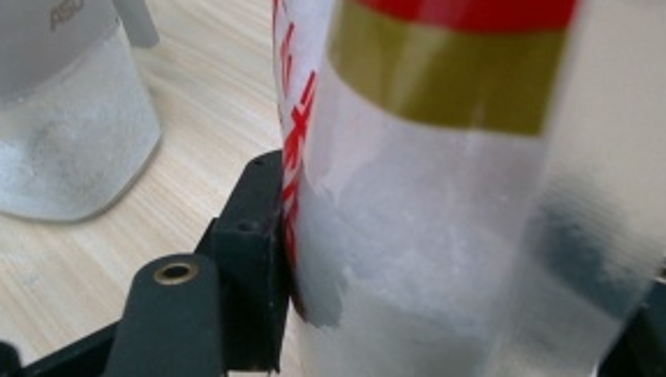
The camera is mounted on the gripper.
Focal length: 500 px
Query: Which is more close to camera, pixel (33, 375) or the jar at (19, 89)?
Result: That would be pixel (33, 375).
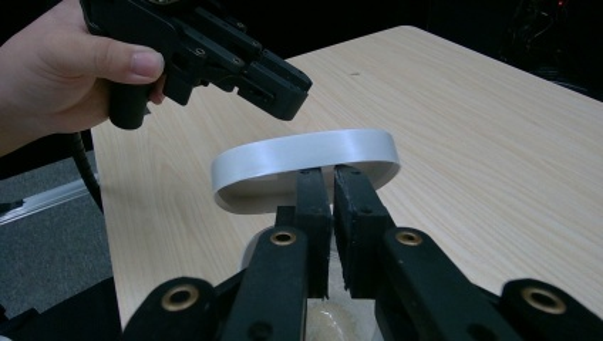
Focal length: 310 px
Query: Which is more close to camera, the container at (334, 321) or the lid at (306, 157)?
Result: That would be the lid.
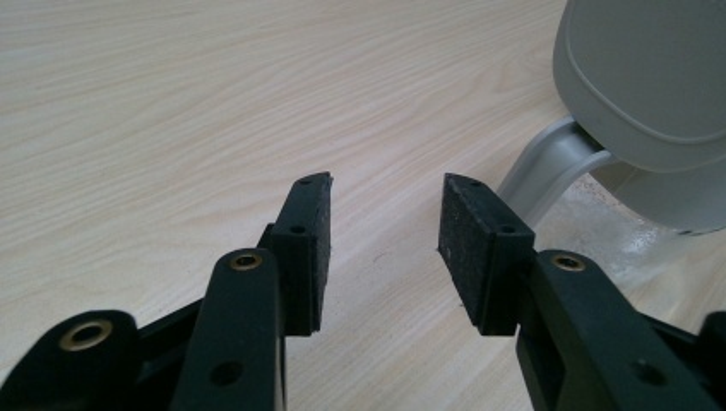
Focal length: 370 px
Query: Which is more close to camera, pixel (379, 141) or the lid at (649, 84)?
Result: That would be the lid at (649, 84).
